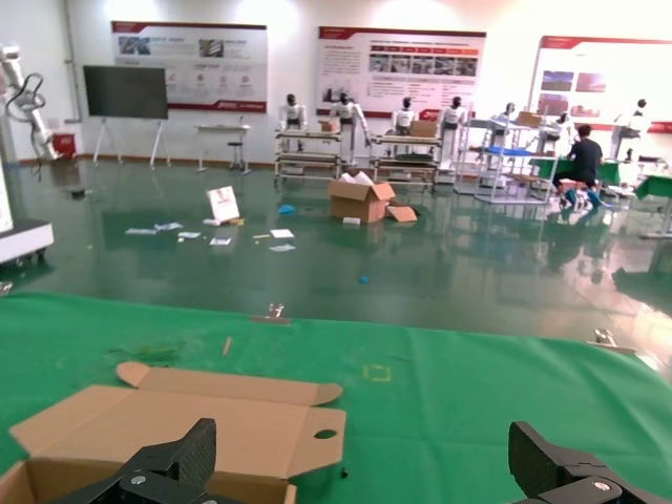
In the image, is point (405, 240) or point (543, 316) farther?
point (405, 240)

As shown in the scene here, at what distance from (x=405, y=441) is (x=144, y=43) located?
24.339 feet

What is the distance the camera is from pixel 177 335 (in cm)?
66.7

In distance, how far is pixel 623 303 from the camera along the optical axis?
3.01 metres

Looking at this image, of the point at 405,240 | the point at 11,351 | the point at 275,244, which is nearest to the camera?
the point at 11,351

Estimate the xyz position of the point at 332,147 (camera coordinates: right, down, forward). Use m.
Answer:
(-0.095, -1.704, 6.551)

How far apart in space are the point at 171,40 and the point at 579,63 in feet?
20.14

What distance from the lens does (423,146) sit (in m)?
6.61

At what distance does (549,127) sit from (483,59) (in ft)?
4.66

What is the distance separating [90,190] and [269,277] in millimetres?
3386

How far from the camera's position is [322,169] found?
6577 millimetres

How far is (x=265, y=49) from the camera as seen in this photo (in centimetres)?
625.6

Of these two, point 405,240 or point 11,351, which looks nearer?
point 11,351

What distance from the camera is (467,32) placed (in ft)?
19.88

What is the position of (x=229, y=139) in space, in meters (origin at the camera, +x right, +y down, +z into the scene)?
(-1.778, -1.887, 6.708)

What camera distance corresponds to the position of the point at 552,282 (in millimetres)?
3292

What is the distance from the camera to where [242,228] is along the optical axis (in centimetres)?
402.5

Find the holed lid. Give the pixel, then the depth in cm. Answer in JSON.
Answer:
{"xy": [268, 425], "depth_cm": 46.0}
